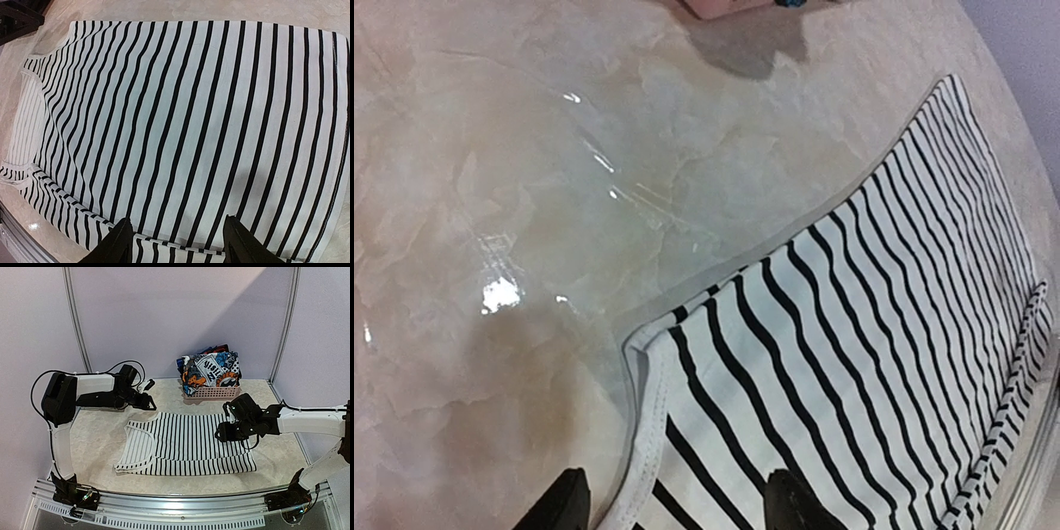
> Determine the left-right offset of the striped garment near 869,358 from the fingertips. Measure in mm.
Right 107 mm
